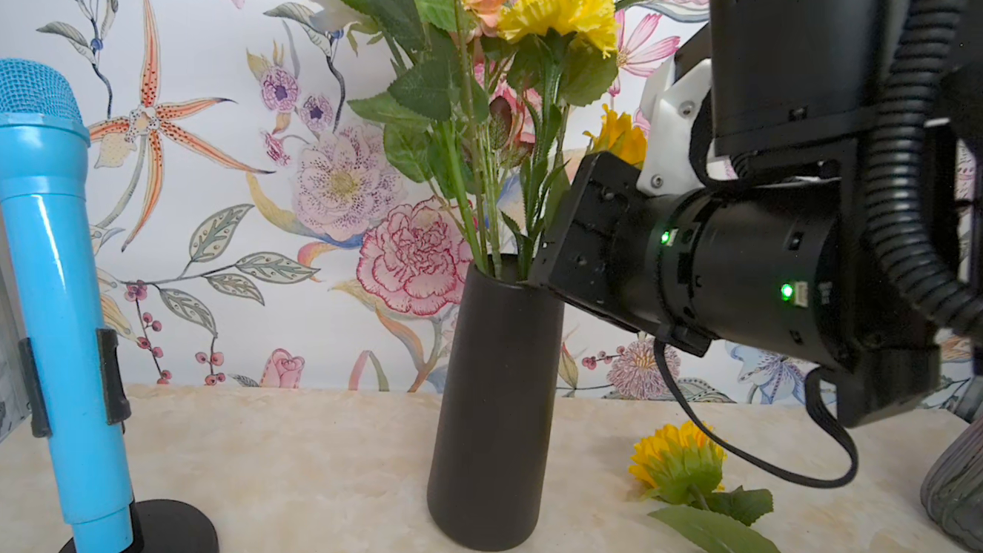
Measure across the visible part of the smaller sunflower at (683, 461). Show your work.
Real size ≈ 7.4 cm
Edges: (639, 480), (719, 447)
Size in the image = √((719 − 639)² + (480 − 447)²) = 87 px
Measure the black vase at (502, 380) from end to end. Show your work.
Real size ≈ 20.3 cm
Edges: (474, 549), (519, 285)
Size in the image = √((519 − 474)² + (549 − 285)²) = 268 px
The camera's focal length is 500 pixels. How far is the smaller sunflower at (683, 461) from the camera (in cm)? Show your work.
Distance from the camera = focal length × real size ÷ size in the image = 500 × 7.4 ÷ 87 = 42.5 cm
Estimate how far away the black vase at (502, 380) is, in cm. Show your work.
Distance from the camera = focal length × real size ÷ size in the image = 500 × 20.3 ÷ 268 = 37.9 cm
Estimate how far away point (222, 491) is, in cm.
44.0
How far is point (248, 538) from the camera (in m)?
0.40
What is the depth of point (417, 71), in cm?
25.8
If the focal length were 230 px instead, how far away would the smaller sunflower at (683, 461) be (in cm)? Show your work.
Distance from the camera = focal length × real size ÷ size in the image = 230 × 7.4 ÷ 87 = 19.6 cm
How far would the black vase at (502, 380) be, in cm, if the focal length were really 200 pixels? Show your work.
Distance from the camera = focal length × real size ÷ size in the image = 200 × 20.3 ÷ 268 = 15.1 cm
